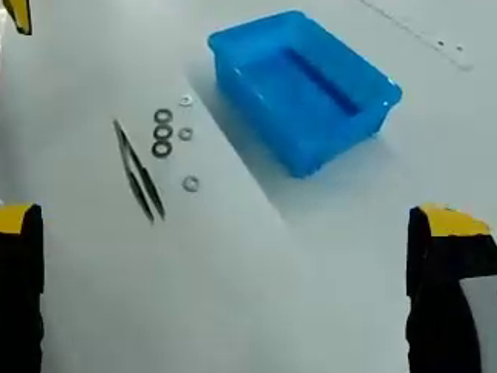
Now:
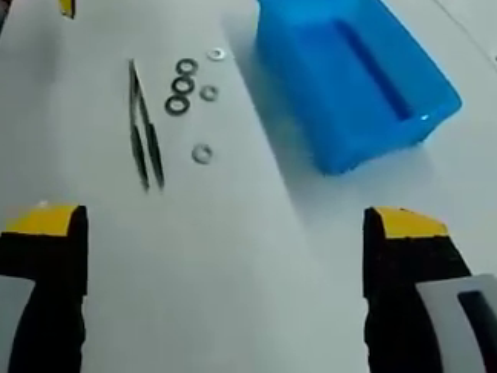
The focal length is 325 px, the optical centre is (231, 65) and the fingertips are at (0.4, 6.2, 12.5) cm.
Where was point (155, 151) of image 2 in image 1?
[153, 190]
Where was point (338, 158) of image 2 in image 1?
[301, 163]
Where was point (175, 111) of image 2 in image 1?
[161, 154]
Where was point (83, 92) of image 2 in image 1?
[79, 152]
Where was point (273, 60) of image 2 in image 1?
[233, 95]
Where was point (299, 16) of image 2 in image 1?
[249, 53]
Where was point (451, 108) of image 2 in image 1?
[394, 98]
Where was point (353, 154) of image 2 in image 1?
[311, 156]
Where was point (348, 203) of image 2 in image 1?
[319, 201]
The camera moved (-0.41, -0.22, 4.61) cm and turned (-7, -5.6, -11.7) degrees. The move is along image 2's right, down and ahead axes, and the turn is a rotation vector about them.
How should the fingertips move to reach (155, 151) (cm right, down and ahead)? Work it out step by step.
Match in image 1: (153, 190)
Lens distortion: too large to triangulate
Depth ~ 21.9 cm
Right of the camera ~ -5.3 cm
Down from the camera ~ 6.1 cm
From the fingertips = (right, down, depth) - fingertips = (-5.3, 6.1, 21.9) - (0.4, 6.2, 12.5) = (-5.7, -0.1, 9.4) cm
Would closing now pinch that exact spot? no
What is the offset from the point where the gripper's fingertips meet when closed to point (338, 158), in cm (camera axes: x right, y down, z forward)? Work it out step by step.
Match in image 1: (301, 163)
Lens distortion: too large to triangulate
Depth ~ 19.3 cm
Right of the camera ~ 6.8 cm
Down from the camera ~ 6.0 cm
From the fingertips = (right, down, depth) - fingertips = (6.8, 6.0, 19.3) - (0.4, 6.2, 12.5) = (6.4, -0.2, 6.8) cm
Would closing now pinch that exact spot? no
